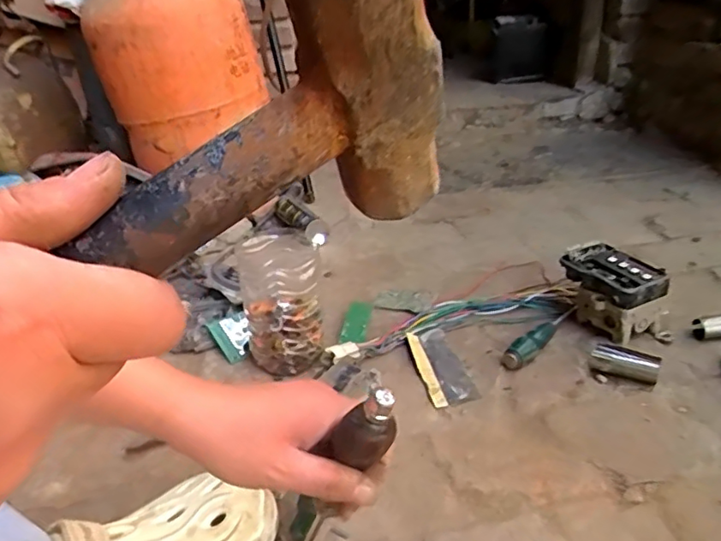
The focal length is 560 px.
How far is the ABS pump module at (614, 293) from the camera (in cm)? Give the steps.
Edge pixels: (566, 278), (670, 278)
Physical span ≈ 13.9 cm
Span in the image = 670 − 566 = 104 px
Depth = focal length × physical span / span in the image = 560 × 13.9 / 104 = 74.8 cm
